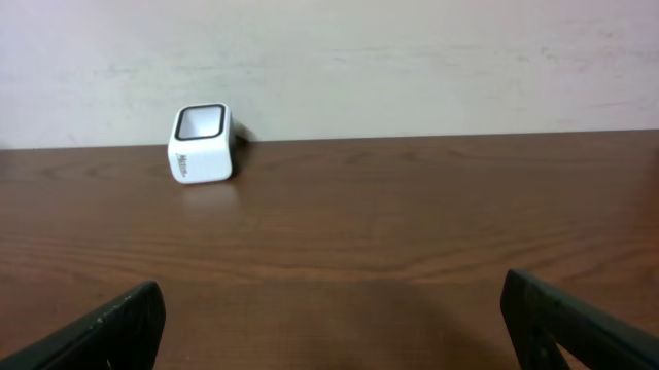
In the real scene, the spot at (79, 123) and the spot at (492, 78) are separated by 29.9 inches, point to point.
Looking through the camera, the spot at (240, 209) is about 17.2 inches away.
The spot at (440, 124) sits deeper in the scene than the spot at (203, 275), by 10.1 inches.
The vector from the spot at (201, 110) to the spot at (585, 213) has a length of 21.1 inches.
